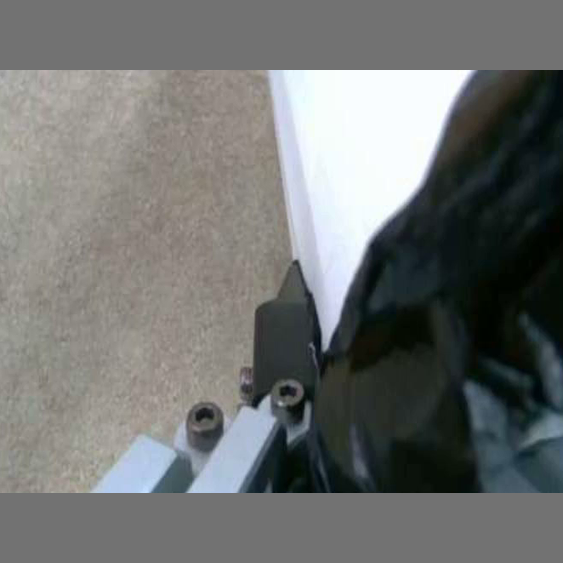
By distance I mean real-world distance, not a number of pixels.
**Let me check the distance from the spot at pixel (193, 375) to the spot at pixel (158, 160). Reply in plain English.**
The actual distance between the spot at pixel (193, 375) and the spot at pixel (158, 160) is close to 0.134 meters.

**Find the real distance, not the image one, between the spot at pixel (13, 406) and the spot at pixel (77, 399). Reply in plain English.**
The Euclidean distance from the spot at pixel (13, 406) to the spot at pixel (77, 399) measures 0.042 meters.

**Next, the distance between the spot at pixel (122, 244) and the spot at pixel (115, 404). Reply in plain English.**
The distance of the spot at pixel (122, 244) from the spot at pixel (115, 404) is about 0.092 meters.

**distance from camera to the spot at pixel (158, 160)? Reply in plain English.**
Relative to the camera, the spot at pixel (158, 160) sits at a depth of 0.336 meters.

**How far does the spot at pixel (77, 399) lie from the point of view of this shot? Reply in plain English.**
From where the picture was taken, the spot at pixel (77, 399) is about 0.299 meters away.

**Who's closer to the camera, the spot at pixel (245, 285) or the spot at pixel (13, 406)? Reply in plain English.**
Looking at the spot at pixel (245, 285) and the spot at pixel (13, 406), what sits nearer the lens is the spot at pixel (13, 406).

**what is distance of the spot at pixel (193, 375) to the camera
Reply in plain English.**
By my estimate, the spot at pixel (193, 375) is 0.331 meters from the camera.

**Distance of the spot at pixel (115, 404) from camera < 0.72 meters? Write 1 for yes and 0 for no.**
1

